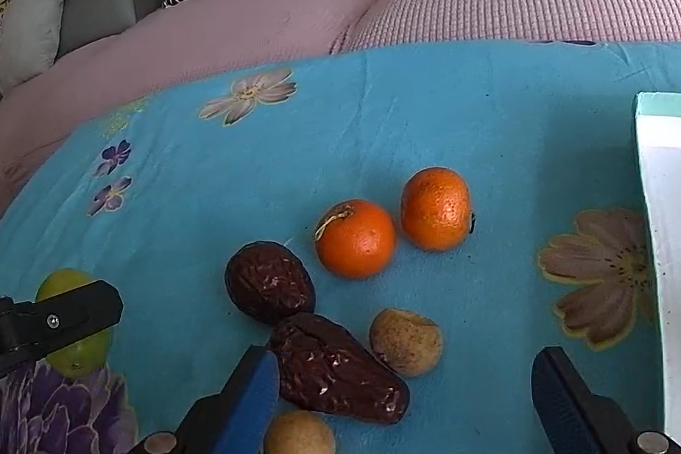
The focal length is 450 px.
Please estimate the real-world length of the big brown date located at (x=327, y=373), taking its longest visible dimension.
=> 52 mm
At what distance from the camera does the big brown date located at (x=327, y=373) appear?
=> 145 mm
